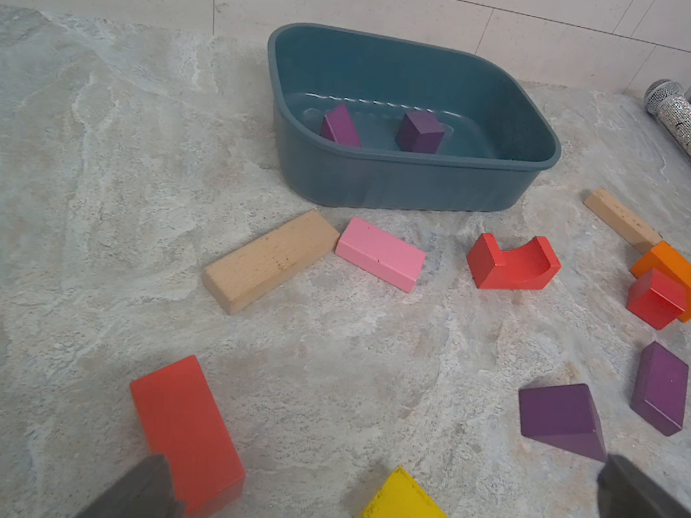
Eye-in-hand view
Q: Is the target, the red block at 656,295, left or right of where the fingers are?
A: The answer is right.
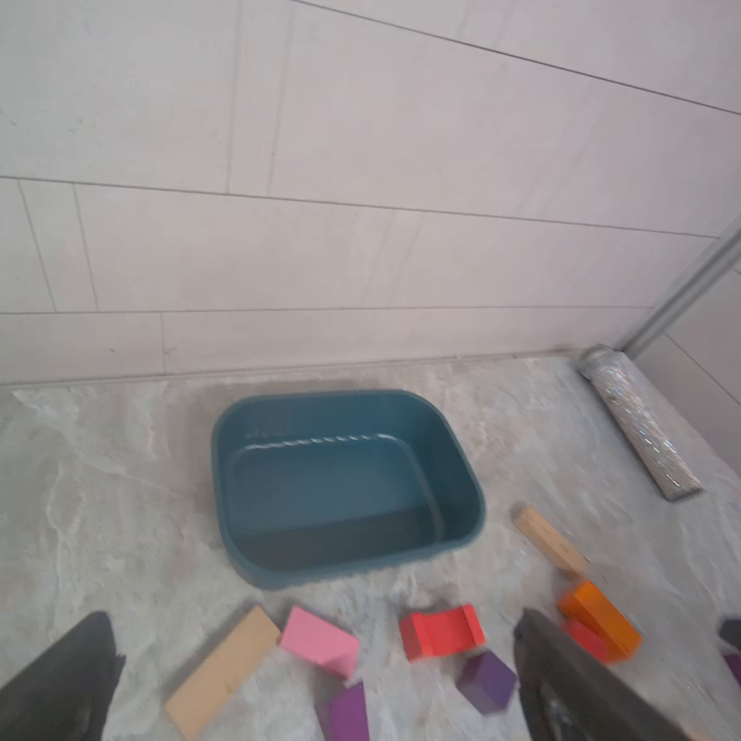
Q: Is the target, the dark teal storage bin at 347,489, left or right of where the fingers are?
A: The answer is right.
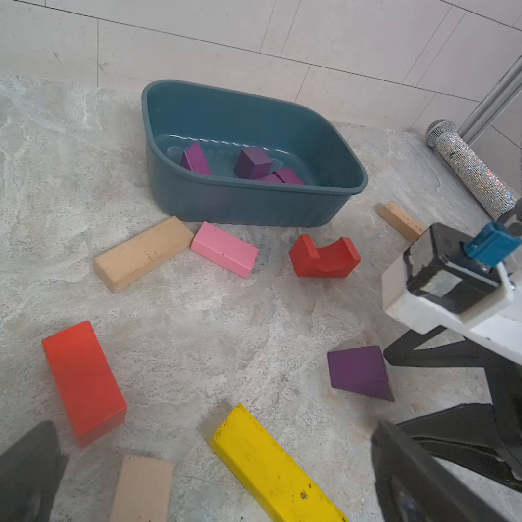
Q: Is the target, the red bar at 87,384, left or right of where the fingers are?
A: The answer is left.
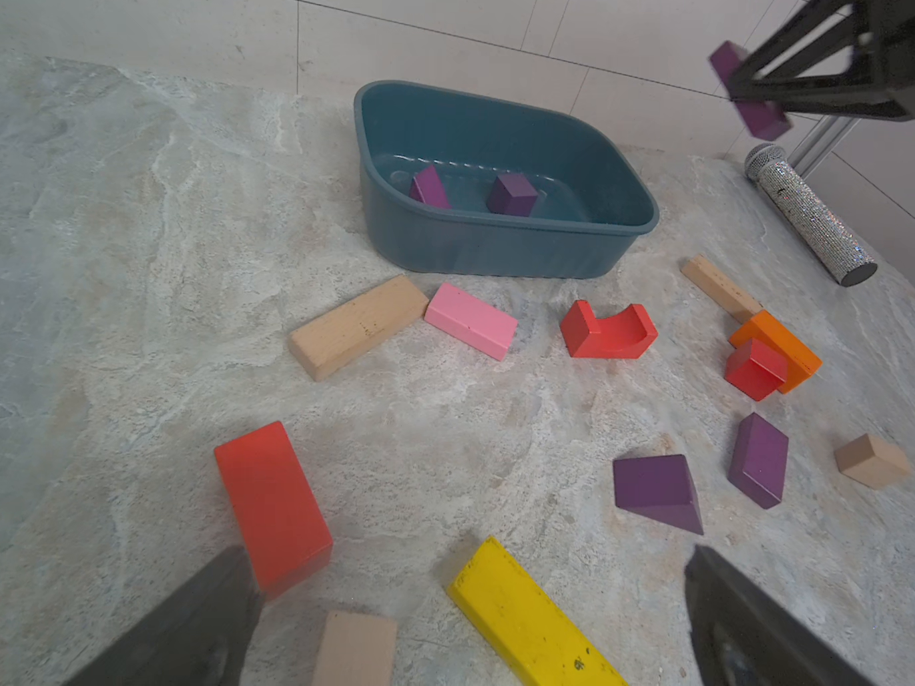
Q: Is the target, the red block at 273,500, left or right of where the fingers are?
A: The answer is left.
